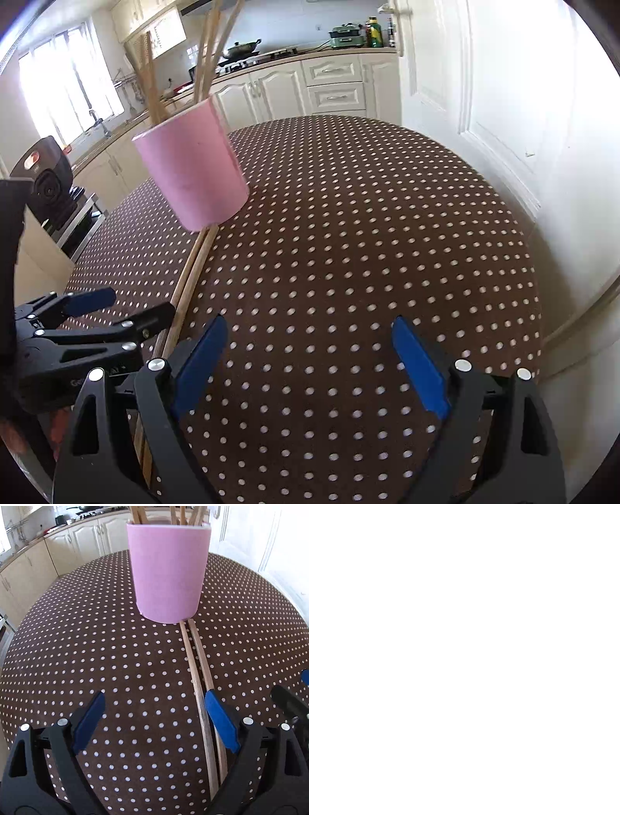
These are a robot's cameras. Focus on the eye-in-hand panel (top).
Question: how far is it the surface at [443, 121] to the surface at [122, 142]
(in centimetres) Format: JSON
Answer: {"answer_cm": 168}

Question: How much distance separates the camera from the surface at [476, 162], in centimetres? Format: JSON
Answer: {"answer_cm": 29}

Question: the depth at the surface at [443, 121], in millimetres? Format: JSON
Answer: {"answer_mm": 374}

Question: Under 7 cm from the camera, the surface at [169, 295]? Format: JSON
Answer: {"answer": false}

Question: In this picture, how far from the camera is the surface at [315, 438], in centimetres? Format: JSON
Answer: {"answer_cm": 9}

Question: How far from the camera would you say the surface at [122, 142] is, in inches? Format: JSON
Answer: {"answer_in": 41}

